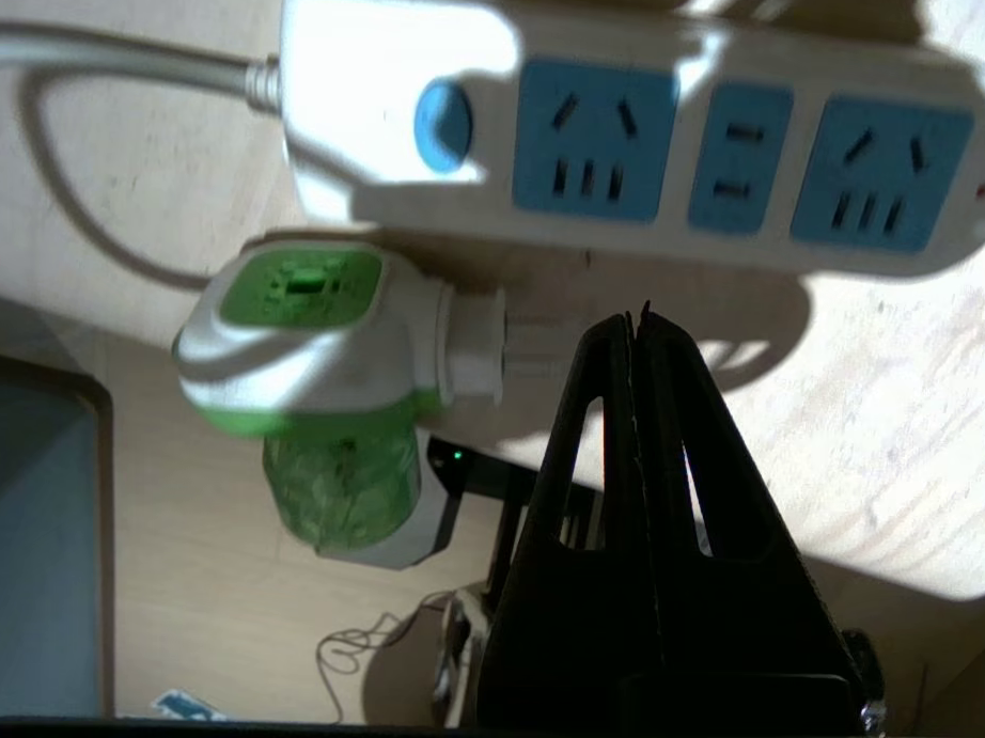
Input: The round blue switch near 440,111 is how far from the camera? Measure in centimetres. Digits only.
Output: 15.7
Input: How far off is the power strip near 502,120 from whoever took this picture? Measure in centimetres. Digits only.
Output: 15.8
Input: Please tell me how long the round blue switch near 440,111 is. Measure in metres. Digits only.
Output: 0.020
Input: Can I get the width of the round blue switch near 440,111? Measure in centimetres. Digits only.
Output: 1.3
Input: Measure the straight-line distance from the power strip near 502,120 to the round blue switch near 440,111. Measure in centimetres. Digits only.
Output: 1.4
